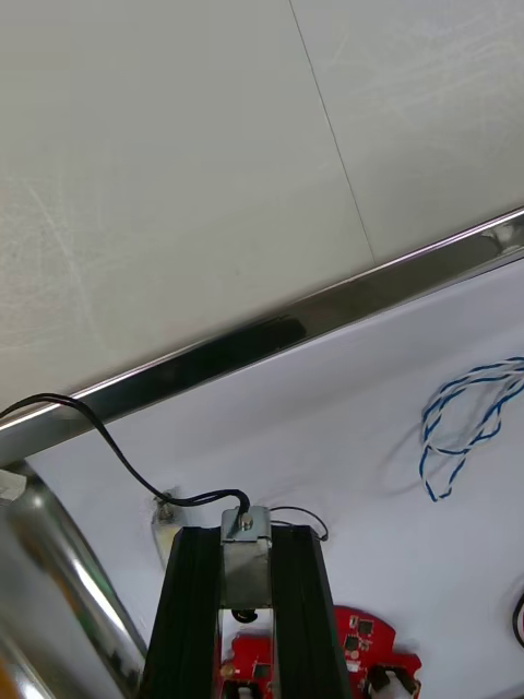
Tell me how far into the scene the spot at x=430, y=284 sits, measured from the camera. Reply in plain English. Roughly 12.0 cm.
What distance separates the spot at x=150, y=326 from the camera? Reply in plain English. 14.5 cm.
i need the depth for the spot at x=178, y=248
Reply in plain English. I'd estimate 14.0 cm.
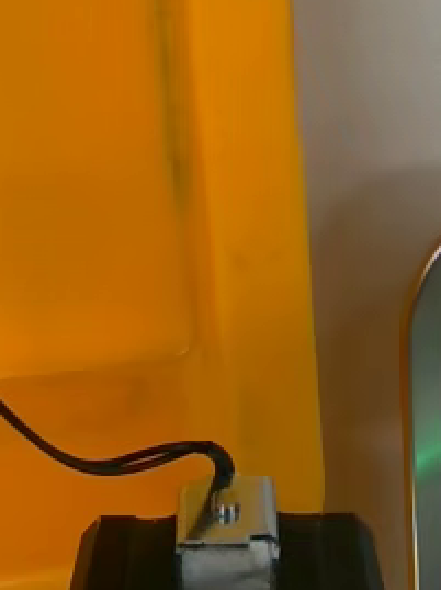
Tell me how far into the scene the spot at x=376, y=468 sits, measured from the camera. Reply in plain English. Roughly 25.0 cm.
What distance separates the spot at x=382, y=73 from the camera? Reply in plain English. 20.2 cm.
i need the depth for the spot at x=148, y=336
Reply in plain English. I'd estimate 22.6 cm.
